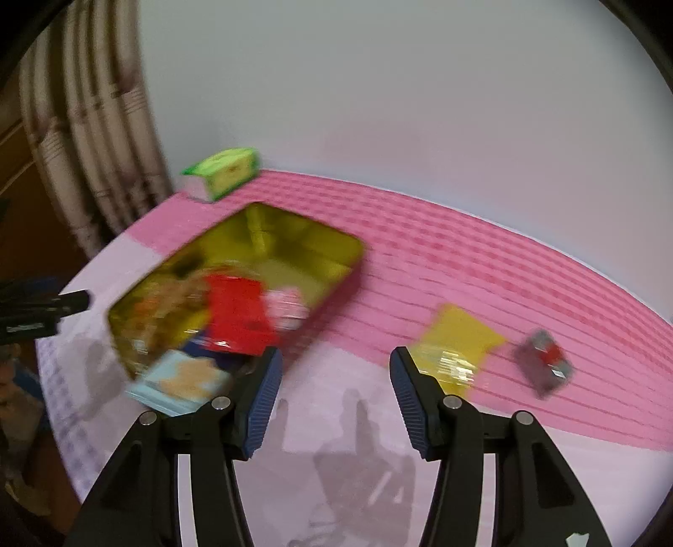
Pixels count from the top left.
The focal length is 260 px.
depth to the surface at (253, 269):
11.5 inches
the surface at (274, 212) depth from viewpoint:
11.8 inches
farther one between the surface at (136, 268) and the surface at (527, 148):
The surface at (136, 268)
straight-line distance the surface at (505, 230) to the surface at (136, 268):
22.6 inches
depth at the surface at (226, 242):
11.9 inches
